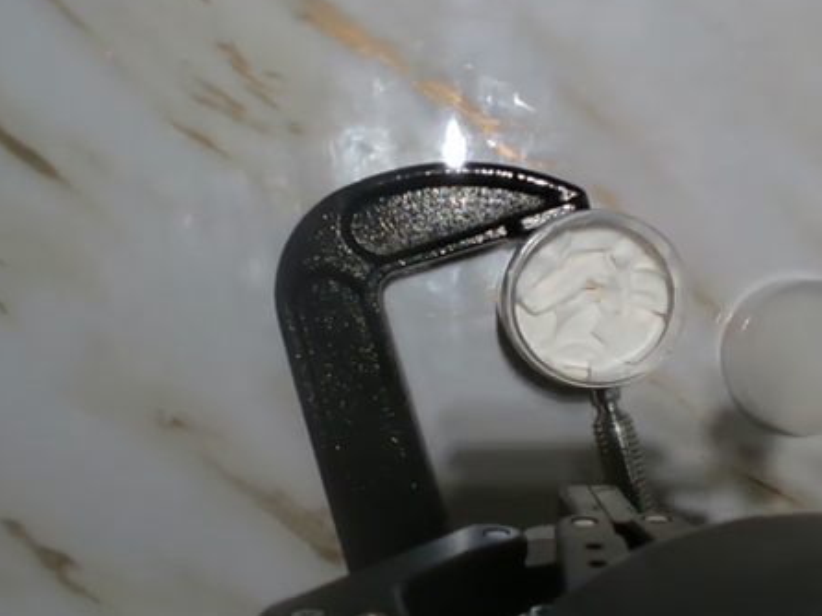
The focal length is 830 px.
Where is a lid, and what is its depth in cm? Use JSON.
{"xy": [800, 355], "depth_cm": 36.2}
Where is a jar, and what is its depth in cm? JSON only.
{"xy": [590, 296], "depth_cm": 30.8}
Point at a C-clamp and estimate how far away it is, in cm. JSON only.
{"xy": [347, 384], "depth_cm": 35.3}
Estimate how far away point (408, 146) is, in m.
0.362
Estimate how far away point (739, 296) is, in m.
0.361
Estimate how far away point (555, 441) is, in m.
0.365
